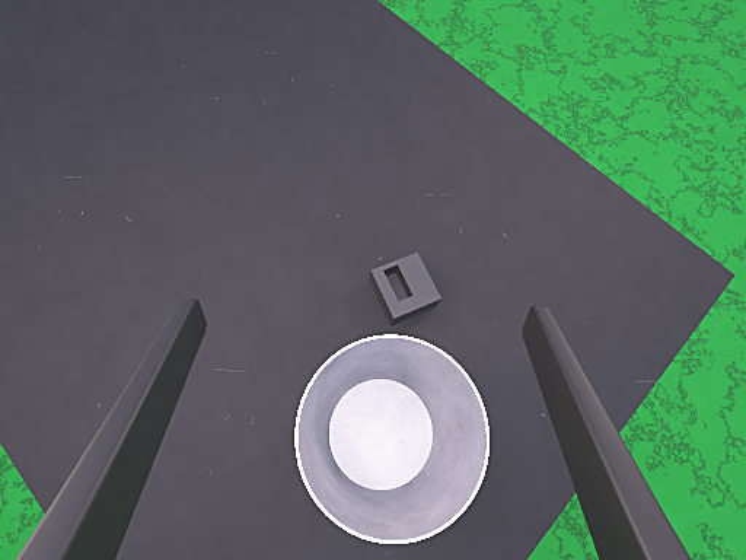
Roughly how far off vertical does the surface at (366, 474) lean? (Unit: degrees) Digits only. 90
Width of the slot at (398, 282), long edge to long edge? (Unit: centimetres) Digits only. 2.1
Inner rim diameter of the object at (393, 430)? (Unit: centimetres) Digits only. 16.9
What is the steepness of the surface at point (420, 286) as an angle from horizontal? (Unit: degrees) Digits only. 1
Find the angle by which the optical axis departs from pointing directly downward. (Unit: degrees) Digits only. 21
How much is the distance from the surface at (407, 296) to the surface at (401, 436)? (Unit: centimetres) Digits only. 17.8
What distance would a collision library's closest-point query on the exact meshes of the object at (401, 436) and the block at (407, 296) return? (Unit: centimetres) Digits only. 6.1
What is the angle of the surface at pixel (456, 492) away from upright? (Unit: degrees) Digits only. 8
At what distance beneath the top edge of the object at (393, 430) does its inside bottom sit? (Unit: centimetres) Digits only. 14.2
